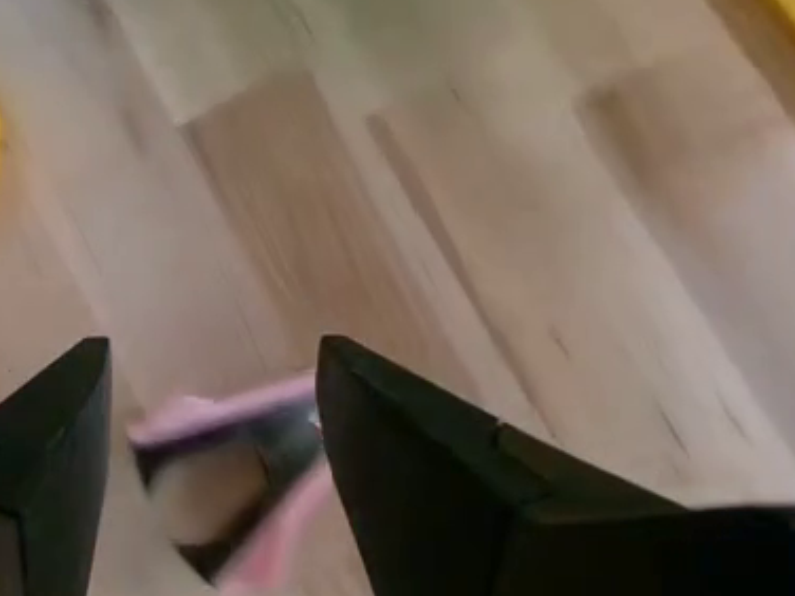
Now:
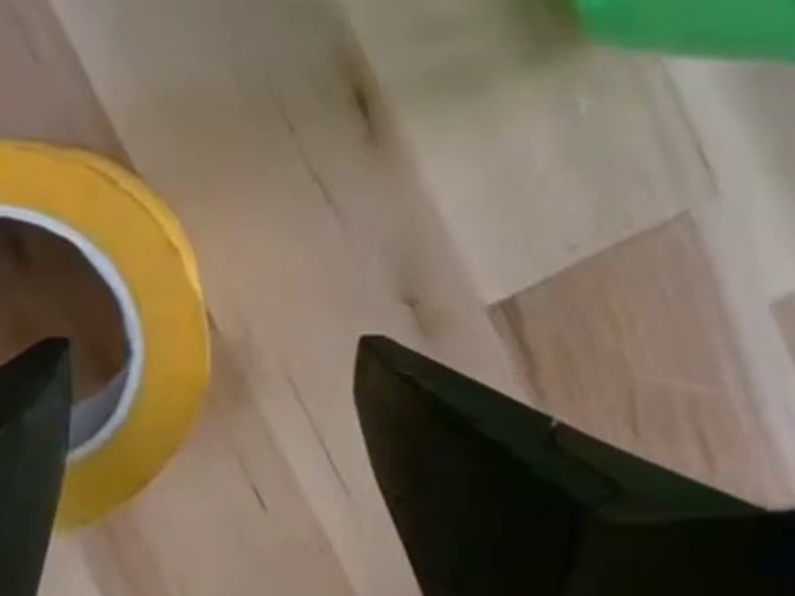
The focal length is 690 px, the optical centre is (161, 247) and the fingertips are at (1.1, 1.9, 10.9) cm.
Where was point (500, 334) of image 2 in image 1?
[186, 144]
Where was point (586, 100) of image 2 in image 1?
[231, 1]
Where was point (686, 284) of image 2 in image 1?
[308, 110]
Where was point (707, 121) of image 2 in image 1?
[307, 6]
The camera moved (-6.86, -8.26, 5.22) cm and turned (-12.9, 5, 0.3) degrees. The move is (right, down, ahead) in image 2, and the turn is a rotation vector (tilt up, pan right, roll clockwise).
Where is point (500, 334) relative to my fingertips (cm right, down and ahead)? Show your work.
In image 1: (186, 144)
Lens distortion: small
With the camera's turn undone = (186, 144) rotated by (12.9, -5, -0.3) degrees = (124, -23)
Parallax in x = 124 - 500 = -376 px
Pixels from centre = 124 - 161 = -37 px
Depth = (focal length * move right - pixels from centre * move ahead) / parallax = (690 * (-6.86) - (-37) * 5.22) / (-376) = (-4733.4 - (-193.14)) / (-376) = -4540.26 / (-376) = 12.1 cm
Right of the camera = (x - centre x) * depth / focal length = (500 - 161) * 12.1 / 690 = 5.9 cm
Down from the camera = (y - centre y) * depth / focal length = (334 - 247) * 12.1 / 690 = 1.5 cm
From the fingertips = (right, down, depth) - fingertips = (5.9, 1.5, 12.1) - (1.1, 1.9, 10.9) = (4.8, -0.4, 1.2) cm
Between the fingers? maybe
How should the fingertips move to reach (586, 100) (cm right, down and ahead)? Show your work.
In image 1: (231, 1)
Lens distortion: small
With the camera's turn undone = (231, 1) rotated by (12.9, -5, -0.3) degrees = (173, -191)
Parallax in x = 173 - 586 = -413 px
Pixels from centre = 173 - 161 = 12 px
Depth = (focal length * move right - pixels from centre * move ahead) / parallax = (690 * (-6.86) - 12 * 5.22) / (-413) = (-4733.4 - 62.64) / (-413) = -4796.04 / (-413) = 11.6 cm
Right of the camera = (x - centre x) * depth / focal length = (586 - 161) * 11.6 / 690 = 7.1 cm
Down from the camera = (y - centre y) * depth / focal length = (100 - 247) * 11.6 / 690 = -2.5 cm
From the fingertips = (right, down, depth) - fingertips = (7.1, -2.5, 11.6) - (1.1, 1.9, 10.9) = (6.0, -4.4, 0.7) cm
Between the fingers? no
